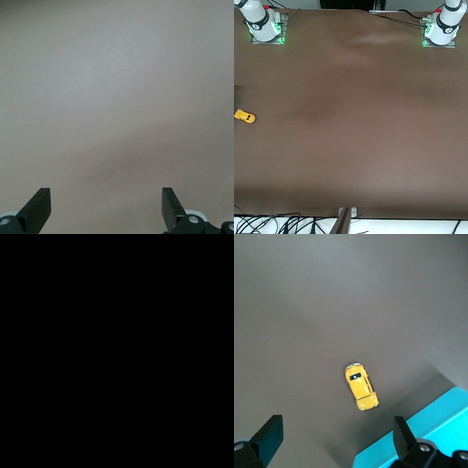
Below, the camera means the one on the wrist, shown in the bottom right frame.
Laterally, the car at x=361, y=386 lies away from the gripper tips by 3 cm right.
Looking down the gripper's axis, the fingertips are behind the car at x=361, y=386 by 23 cm.
